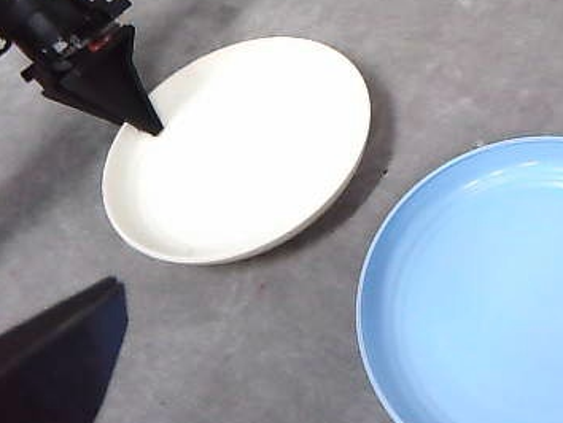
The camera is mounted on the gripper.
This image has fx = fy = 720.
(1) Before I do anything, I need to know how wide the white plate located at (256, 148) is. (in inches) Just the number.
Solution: 7.7
